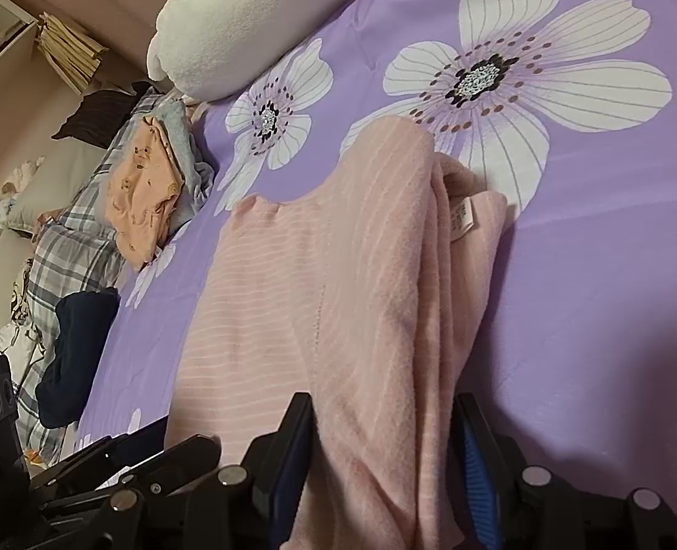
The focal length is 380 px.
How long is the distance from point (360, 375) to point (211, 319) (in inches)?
5.30

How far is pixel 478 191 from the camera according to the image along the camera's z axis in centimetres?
16.5

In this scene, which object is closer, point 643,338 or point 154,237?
point 643,338

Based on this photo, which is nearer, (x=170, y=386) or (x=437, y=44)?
(x=437, y=44)

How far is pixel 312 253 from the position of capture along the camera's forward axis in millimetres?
188

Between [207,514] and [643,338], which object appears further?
[643,338]

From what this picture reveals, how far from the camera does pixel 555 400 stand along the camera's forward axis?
0.323 ft

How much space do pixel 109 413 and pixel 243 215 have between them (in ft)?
1.392

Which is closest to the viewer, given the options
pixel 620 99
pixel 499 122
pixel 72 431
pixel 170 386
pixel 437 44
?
pixel 620 99

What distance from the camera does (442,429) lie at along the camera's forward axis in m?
0.095

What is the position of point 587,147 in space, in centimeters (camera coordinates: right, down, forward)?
(10.4, -5.8, 13.1)

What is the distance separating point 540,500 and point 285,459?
0.060 meters

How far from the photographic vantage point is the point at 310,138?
35.2 centimetres

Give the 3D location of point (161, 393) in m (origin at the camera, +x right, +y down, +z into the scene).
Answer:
(-0.176, 0.110, 0.329)

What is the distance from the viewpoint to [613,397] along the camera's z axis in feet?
0.280

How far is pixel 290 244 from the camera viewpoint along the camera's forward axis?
20.5 cm

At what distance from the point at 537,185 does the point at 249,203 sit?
176 millimetres

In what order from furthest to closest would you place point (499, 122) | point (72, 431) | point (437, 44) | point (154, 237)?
1. point (72, 431)
2. point (154, 237)
3. point (437, 44)
4. point (499, 122)

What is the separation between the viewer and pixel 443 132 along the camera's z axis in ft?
0.681

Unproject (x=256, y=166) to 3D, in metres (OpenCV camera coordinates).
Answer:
(-0.098, -0.127, 0.428)

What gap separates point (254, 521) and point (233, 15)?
45.3cm

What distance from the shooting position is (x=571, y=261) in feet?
0.381

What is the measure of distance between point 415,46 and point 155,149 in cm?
44.5
